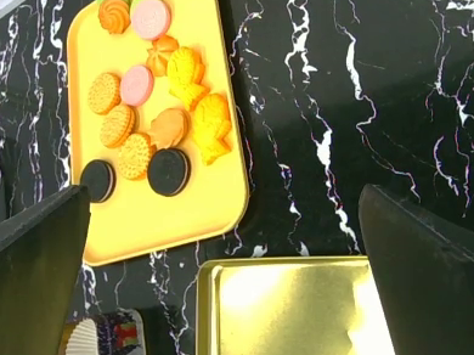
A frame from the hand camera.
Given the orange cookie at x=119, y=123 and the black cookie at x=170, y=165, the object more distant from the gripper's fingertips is the orange cookie.
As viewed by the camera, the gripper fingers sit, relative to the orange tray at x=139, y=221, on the right.
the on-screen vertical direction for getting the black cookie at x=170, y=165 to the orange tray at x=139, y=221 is down
